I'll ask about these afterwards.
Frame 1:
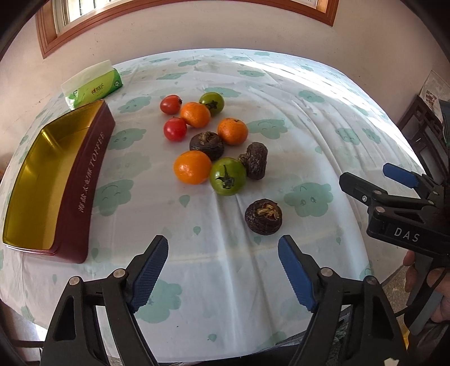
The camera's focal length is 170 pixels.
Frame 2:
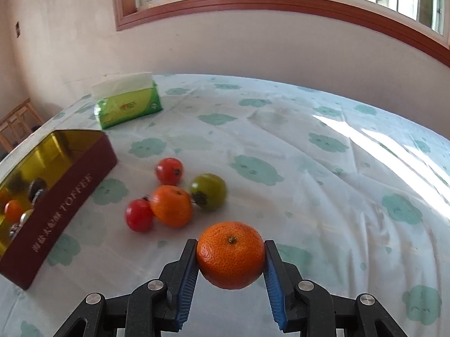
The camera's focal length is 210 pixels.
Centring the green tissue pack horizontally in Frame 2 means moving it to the right.
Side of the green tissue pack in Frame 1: left.
